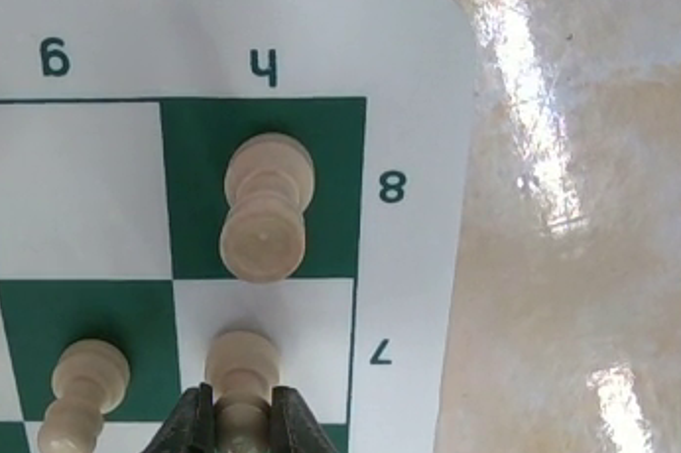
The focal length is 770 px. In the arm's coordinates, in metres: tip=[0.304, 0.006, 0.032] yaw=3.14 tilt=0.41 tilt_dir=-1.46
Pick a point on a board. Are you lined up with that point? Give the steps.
Board: at (79, 115)
Going straight down, the gripper lands at: (246, 404)
Gap right in the picture ≈ -0.032 m
Gap up in the picture ≈ 0.052 m
Picture right, in the arm's axes = (cos(yaw), sin(yaw)) = (cos(3.14), sin(3.14)) = (-1.000, 0.002)
Picture up, in the arm's axes = (-sin(yaw), cos(yaw)) = (-0.002, -1.000)
Move = gap right × picture right + gap up × picture up = -0.032 × (-1.000, 0.002) + 0.052 × (-0.002, -1.000) = (0.032, -0.052) m
Goal = tip + move = (0.304, 0.006) + (0.032, -0.052) = (0.336, -0.046) m
Distance to move = √(0.032² + (-0.052)²) = 0.061 m
Lined up (within 0.02 m)? 0.061 ≥ 0.02, so no
